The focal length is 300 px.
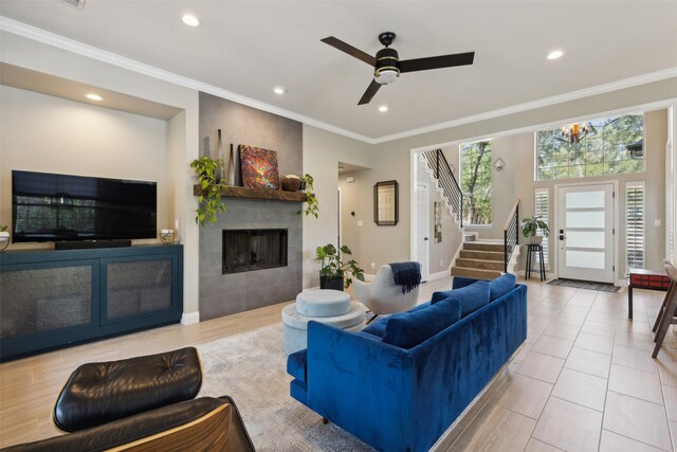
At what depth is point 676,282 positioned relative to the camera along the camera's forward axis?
3.02 meters

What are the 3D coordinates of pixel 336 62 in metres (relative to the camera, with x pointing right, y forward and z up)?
(-0.02, 3.37, 1.80)

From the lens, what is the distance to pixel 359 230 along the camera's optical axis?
691cm

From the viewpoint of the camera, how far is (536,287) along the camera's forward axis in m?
5.92

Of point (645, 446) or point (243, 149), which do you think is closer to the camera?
point (645, 446)

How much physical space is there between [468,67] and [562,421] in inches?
133

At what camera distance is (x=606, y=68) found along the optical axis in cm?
347

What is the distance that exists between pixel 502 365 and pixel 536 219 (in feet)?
18.6

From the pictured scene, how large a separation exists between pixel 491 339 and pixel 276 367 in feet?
5.84

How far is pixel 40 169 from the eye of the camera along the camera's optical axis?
3.33 metres

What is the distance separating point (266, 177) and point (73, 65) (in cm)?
234

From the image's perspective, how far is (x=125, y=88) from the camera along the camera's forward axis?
3369 millimetres

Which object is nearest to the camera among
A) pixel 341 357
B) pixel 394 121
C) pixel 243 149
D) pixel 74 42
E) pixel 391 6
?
pixel 341 357

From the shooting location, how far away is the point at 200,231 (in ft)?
12.9

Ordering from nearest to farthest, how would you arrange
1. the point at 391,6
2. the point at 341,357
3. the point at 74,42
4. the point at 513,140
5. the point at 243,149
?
the point at 341,357
the point at 391,6
the point at 74,42
the point at 243,149
the point at 513,140

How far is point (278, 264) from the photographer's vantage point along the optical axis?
4895mm

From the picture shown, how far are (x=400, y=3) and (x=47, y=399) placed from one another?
13.4ft

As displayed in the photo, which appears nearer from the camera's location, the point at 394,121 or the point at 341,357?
the point at 341,357

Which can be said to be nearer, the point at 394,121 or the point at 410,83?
the point at 410,83

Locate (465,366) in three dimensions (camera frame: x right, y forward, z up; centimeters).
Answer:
(78, 186, -86)

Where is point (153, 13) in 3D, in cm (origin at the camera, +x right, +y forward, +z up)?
(-158, 261, 182)

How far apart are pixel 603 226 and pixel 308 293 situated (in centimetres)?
659

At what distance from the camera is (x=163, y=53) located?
3227 millimetres
